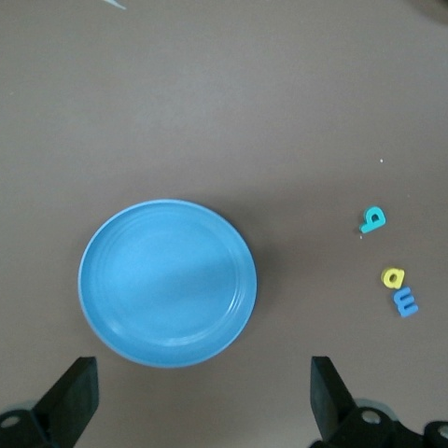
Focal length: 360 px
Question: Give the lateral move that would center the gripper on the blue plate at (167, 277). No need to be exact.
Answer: left by 6 centimetres

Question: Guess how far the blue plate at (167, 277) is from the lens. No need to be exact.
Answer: about 42 centimetres

